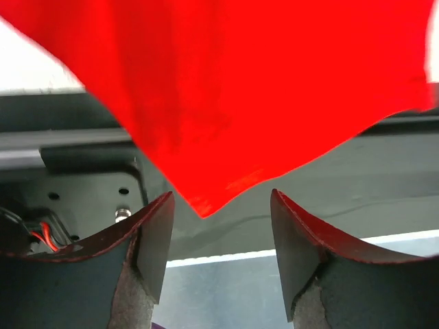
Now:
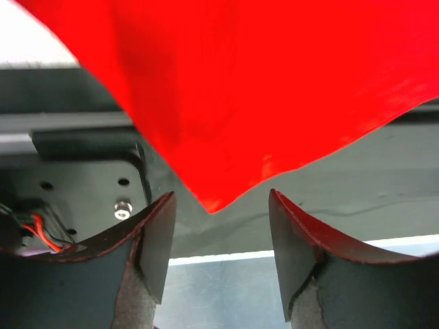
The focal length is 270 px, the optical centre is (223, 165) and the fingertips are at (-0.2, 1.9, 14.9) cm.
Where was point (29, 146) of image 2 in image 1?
[38, 160]
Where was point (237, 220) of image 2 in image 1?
[227, 223]
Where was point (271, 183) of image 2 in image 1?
[261, 187]
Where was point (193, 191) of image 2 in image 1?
[185, 197]
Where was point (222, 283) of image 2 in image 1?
[214, 284]
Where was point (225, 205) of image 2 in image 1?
[216, 209]
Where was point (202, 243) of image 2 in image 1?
[195, 246]
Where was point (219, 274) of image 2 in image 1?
[211, 275]
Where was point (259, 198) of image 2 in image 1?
[247, 202]
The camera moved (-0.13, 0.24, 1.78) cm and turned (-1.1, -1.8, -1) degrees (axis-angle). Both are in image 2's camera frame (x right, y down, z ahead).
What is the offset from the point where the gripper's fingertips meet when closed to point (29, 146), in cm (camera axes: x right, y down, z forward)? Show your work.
Match in image 1: (38, 160)
Lens distortion: small
Corrected for the turn = (38, 160) rotated by (1.1, 1.8, 1) degrees = (50, 152)
Disparity in x = 50 - 29 = 21 px
Pixels from centre = 50 - 223 = -173 px
Depth = (focal length × move right - pixels from centre × move ahead) / disparity = (270 × (-0.13) - (-173) × 1.78) / 21 = (-35.1 - (-307.94)) / 21 = 272.84 / 21 = 13.0 cm
Right of the camera ≈ -9.5 cm
Down from the camera ≈ -0.9 cm
From the fingertips = (right, down, depth) - fingertips = (-9.5, -0.9, 13.0) - (-0.2, 1.9, 14.9) = (-9.3, -2.8, -1.9) cm
If I closed now, would that point be between the fingertips? no
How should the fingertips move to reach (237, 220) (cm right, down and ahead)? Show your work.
Match in image 1: (227, 223)
Lens distortion: small
Corrected for the turn = (227, 223) rotated by (1.1, 1.8, 1) degrees = (234, 218)
Disparity in x = 234 - 237 = -3 px, too small to triangulate
Estimated depth ≈ 19.0 cm
Right of the camera = (x - centre x) × depth / focal length = (237 - 223) × 19.0 / 270 = 1.0 cm
Down from the camera = (y - centre y) × depth / focal length = (220 - 165) × 19.0 / 270 = 3.9 cm
From the fingertips = (right, down, depth) - fingertips = (1.0, 3.9, 19.0) - (-0.2, 1.9, 14.9) = (1.2, 2.0, 4.1) cm
If I closed now, would that point be between the fingertips? no
